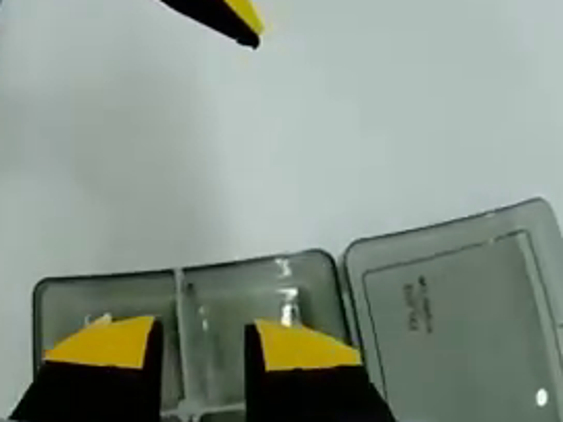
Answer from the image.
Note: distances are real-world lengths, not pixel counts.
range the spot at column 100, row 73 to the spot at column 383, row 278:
0.203 m
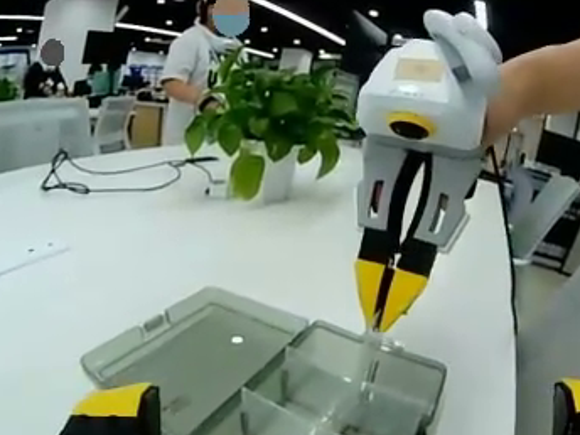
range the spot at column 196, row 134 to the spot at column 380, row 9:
4.973 m
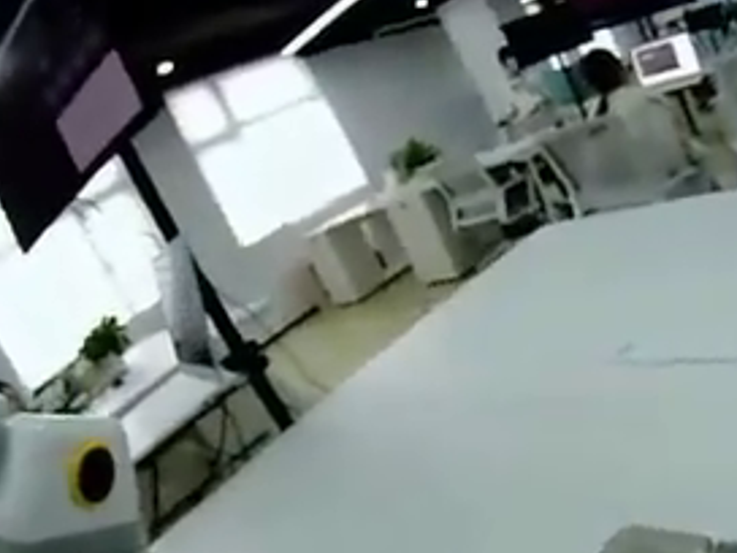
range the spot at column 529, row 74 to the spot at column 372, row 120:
2.600 m
